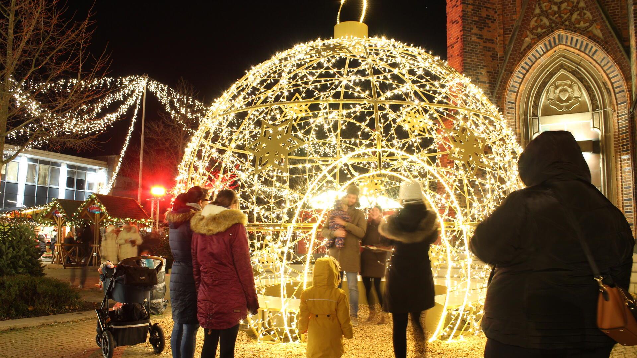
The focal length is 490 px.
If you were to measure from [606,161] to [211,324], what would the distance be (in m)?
10.2

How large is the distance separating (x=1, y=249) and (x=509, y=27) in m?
11.7

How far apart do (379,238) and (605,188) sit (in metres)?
6.89

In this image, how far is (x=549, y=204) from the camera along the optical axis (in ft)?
7.02

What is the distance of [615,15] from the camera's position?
35.5 feet

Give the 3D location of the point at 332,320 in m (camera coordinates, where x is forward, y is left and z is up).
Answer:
(4.04, -0.12, -1.16)

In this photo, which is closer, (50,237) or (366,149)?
(366,149)

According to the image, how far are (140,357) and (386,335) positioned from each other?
2774 mm

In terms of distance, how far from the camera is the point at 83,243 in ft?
54.7

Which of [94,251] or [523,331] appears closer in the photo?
[523,331]

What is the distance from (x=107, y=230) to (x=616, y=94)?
36.4 feet

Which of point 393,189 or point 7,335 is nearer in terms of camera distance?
point 7,335

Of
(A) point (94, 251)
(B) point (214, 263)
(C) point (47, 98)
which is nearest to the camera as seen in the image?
(B) point (214, 263)

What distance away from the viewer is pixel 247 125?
6.87 meters

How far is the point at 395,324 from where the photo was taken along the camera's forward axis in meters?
4.05

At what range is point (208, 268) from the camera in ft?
12.2

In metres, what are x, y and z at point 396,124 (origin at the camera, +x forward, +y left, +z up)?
(7.41, -1.17, 0.83)

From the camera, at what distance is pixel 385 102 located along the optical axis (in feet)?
17.7

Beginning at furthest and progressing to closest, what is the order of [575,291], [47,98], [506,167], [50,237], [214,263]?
[50,237] → [47,98] → [506,167] → [214,263] → [575,291]

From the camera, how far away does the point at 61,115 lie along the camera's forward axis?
10148 mm

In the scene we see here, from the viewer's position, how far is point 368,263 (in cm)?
629

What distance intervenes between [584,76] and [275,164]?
914cm

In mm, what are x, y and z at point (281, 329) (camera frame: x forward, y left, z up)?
(6297, 472, -1921)
